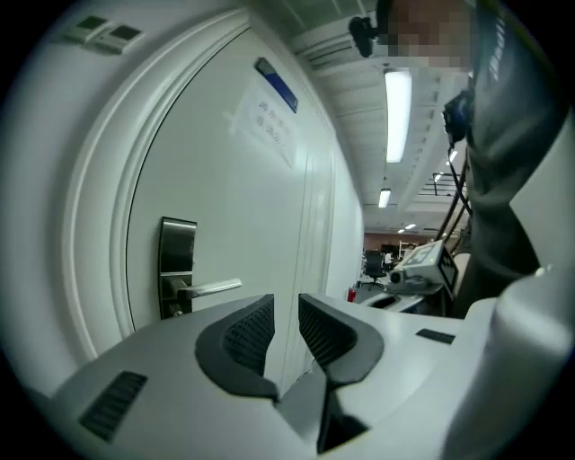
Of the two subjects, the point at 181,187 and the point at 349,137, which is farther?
the point at 349,137

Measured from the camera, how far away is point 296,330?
63.7cm

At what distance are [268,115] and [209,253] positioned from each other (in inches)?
19.49

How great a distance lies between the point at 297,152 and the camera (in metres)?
0.581

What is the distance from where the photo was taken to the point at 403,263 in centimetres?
19.5

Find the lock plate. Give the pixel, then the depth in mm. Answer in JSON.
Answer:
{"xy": [177, 279], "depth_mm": 214}

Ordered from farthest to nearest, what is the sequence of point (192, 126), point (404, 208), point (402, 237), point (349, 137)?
1. point (402, 237)
2. point (404, 208)
3. point (349, 137)
4. point (192, 126)

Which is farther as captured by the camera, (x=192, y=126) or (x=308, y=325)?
(x=192, y=126)

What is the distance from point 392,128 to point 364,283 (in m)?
3.681

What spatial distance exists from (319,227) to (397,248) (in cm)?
508.3

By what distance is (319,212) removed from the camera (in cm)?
81.2

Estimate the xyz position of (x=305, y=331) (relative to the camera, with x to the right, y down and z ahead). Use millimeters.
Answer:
(14, 82, 93)

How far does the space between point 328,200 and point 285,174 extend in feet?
1.702

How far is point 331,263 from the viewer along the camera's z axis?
117.3 cm

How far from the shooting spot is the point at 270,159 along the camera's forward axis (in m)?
0.438

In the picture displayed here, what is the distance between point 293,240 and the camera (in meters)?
0.587

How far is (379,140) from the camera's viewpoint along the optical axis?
4.828 ft

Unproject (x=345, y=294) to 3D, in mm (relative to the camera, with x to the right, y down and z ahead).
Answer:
(877, 1003, 1893)
